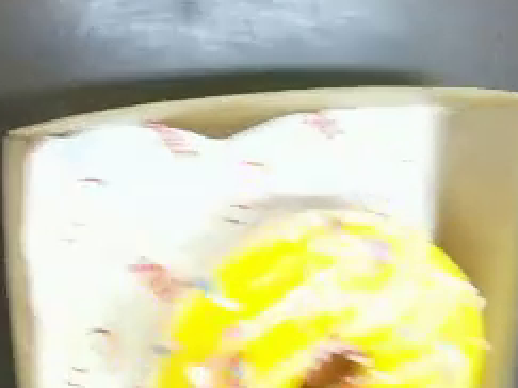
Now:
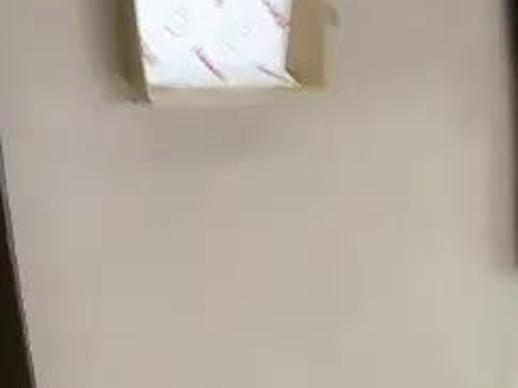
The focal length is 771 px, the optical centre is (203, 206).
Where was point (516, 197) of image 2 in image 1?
out of view
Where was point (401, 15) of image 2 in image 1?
out of view
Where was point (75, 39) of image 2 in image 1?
out of view
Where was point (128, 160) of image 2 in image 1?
out of view
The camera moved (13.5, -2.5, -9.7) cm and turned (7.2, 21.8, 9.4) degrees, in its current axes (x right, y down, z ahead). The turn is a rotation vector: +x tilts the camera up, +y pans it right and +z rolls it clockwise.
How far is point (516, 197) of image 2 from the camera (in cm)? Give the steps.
Same point in image 1: out of view, so can't triangulate
Depth ≈ 65.5 cm
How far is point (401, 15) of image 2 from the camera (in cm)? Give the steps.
Same point in image 1: out of view, so can't triangulate
Depth ≈ 53.8 cm
